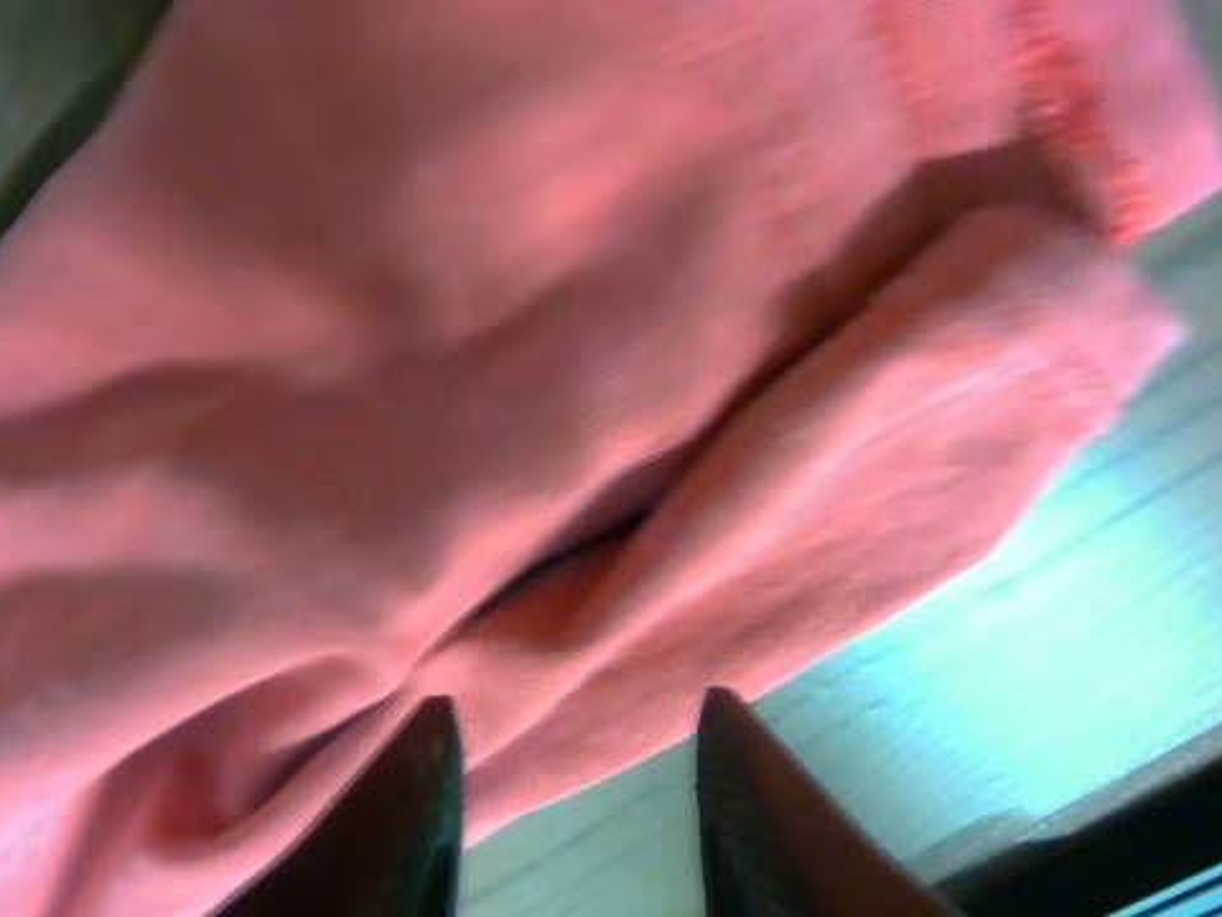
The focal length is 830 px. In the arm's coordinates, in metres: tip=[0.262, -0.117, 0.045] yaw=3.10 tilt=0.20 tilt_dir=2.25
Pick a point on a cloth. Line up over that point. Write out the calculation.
Cloth: pixel (538, 340)
Going straight down, the gripper lands at: (533, 503)
Error right in the picture ≈ 0.001 m
Error up in the picture ≈ 0.027 m
Picture right, in the arm's axes = (cos(yaw), sin(yaw)) = (cos(3.10), sin(3.10)) = (-0.999, 0.042)
Picture up, in the arm's axes = (-sin(yaw), cos(yaw)) = (-0.042, -0.999)
Move = error right × picture right + error up × picture up = 0.001 × (-0.999, 0.042) + 0.027 × (-0.042, -0.999) = (-0.002, -0.027) m
Goal = tip + move = (0.262, -0.117) + (-0.002, -0.027) = (0.260, -0.144) m
Length of the move = √((-0.002)² + (-0.027)²) = 0.027 m
Lined up before the move (within 0.02 m)? 0.027 ≥ 0.02, so no
